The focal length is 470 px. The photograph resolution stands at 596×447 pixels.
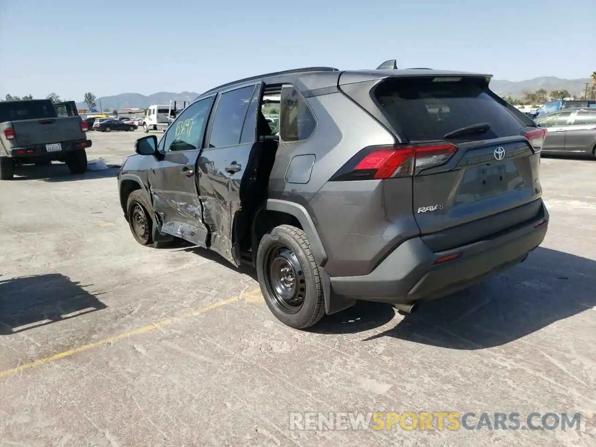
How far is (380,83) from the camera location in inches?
115

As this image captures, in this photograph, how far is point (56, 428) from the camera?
2.58m

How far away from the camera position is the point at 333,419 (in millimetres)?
2564

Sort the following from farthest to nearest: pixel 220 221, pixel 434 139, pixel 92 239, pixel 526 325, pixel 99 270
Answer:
1. pixel 92 239
2. pixel 99 270
3. pixel 220 221
4. pixel 526 325
5. pixel 434 139

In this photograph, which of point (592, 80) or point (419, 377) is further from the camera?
point (592, 80)

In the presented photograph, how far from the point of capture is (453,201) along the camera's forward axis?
290cm

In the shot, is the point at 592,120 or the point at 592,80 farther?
the point at 592,80

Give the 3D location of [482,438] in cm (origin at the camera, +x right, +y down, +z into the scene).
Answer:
(93, 108, 235)

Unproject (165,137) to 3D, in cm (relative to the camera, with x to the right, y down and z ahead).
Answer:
(-151, -99, 534)

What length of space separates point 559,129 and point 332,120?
12813 mm

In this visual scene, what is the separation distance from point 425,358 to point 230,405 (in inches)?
52.0

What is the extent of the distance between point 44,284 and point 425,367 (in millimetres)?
3843

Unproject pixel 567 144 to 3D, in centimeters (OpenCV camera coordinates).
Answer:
(762, -225, 1321)

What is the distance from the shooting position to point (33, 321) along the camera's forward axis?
391 centimetres

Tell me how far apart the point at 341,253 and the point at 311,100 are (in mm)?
1087

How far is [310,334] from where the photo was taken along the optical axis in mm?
3535

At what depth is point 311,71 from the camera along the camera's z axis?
3.37 m

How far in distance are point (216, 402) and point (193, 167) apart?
2399mm

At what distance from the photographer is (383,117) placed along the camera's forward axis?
2830mm

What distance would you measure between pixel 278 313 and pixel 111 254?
9.97 feet

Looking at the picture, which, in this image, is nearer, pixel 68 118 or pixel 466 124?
pixel 466 124

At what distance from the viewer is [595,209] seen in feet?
23.1

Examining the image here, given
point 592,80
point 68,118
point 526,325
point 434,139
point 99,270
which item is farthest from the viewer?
point 592,80
